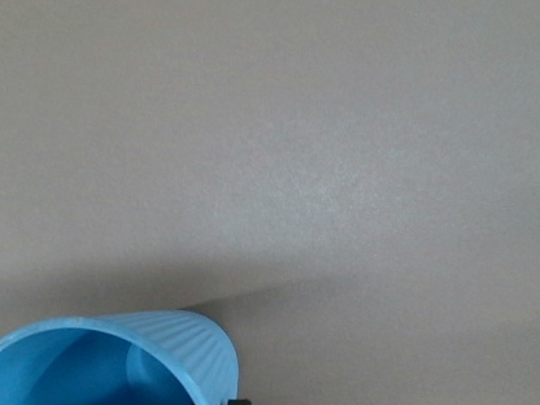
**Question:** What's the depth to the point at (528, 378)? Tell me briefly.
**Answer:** The depth is 9.7 inches.

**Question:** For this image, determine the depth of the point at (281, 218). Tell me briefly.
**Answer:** The camera is 9.6 inches from the point at (281, 218).

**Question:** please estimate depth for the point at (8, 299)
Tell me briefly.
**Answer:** I'd estimate 9.2 inches.

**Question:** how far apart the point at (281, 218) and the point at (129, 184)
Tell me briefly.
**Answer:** My estimate is 2.9 inches.

